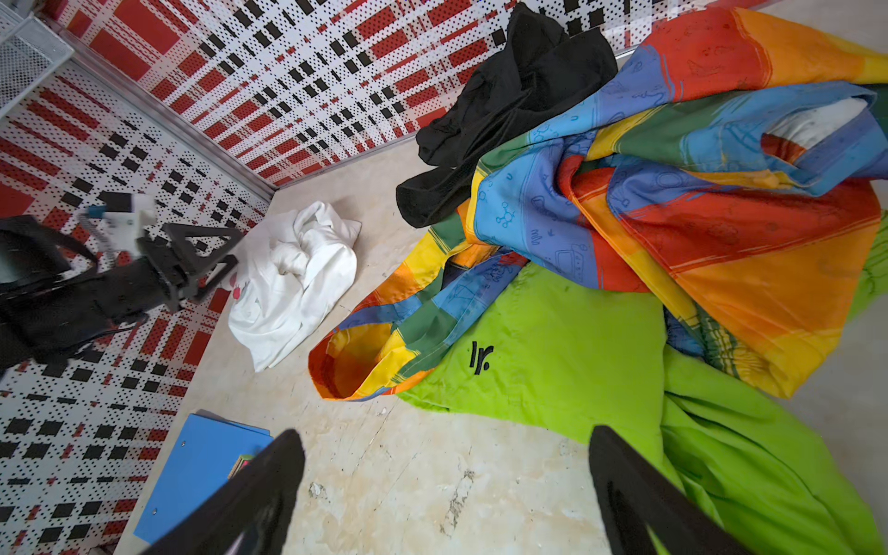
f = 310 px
<question>For someone standing in front of the camera and facing it, is the rainbow patchwork cloth at pixel (x=713, y=163) to their left or right?
A. right
B. left</question>
<answer>B.</answer>
<question>To move the rainbow patchwork cloth at pixel (x=713, y=163) farther from the middle of the picture, which way would it have to go, right or left?
A. right
B. left</question>
<answer>A.</answer>
